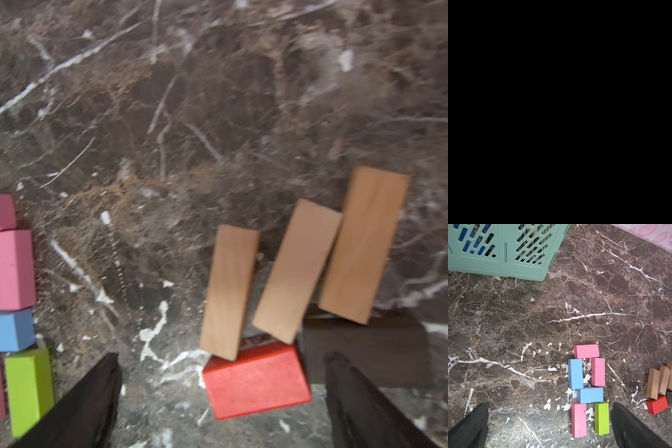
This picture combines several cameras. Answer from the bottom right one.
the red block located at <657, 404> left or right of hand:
right
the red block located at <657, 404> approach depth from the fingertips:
16.8 centimeters
